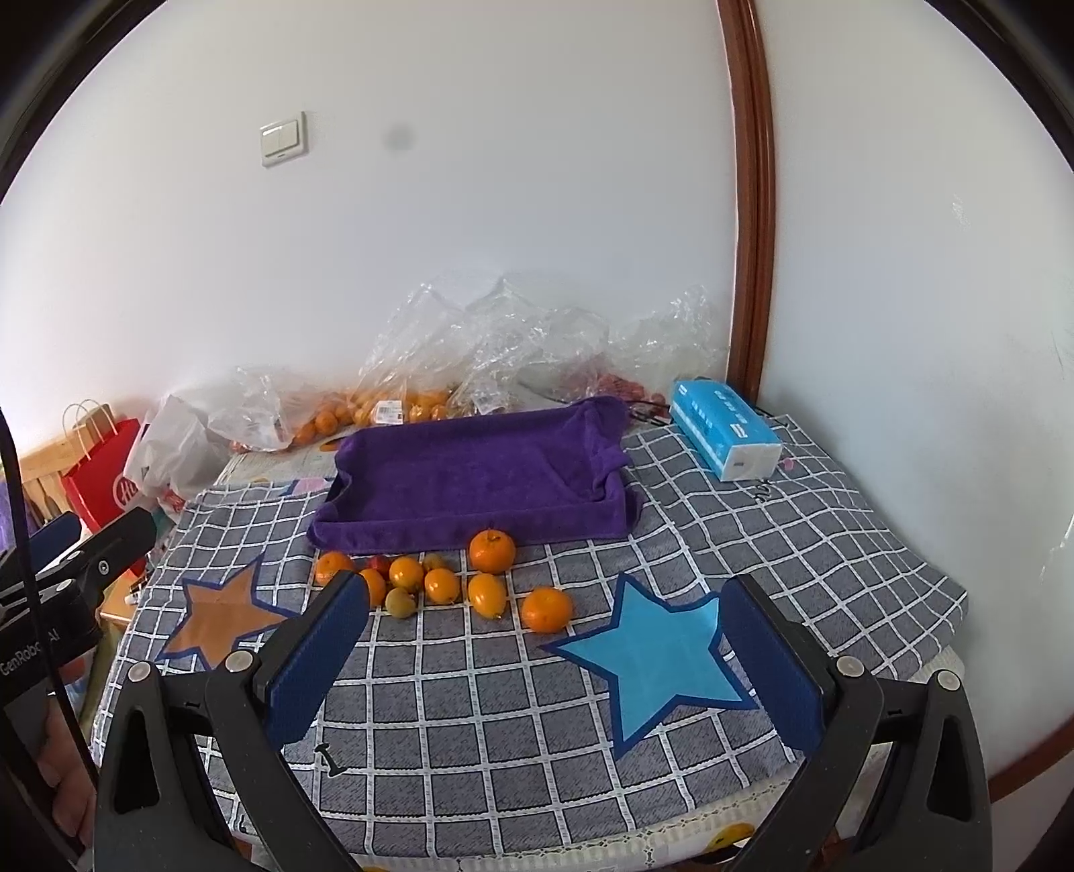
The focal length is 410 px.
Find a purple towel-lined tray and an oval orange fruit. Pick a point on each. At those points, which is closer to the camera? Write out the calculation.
Purple towel-lined tray: pixel (538, 476), depth ≈ 49.0 cm
Oval orange fruit: pixel (546, 610), depth ≈ 31.2 cm
Comparison: 31.2 < 49.0
Answer: oval orange fruit
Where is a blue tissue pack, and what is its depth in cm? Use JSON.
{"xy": [729, 434], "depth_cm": 44.1}
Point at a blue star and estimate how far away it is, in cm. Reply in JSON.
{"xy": [658, 658], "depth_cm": 28.8}
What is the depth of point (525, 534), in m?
0.40
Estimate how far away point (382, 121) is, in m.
0.45
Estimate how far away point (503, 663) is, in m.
0.29
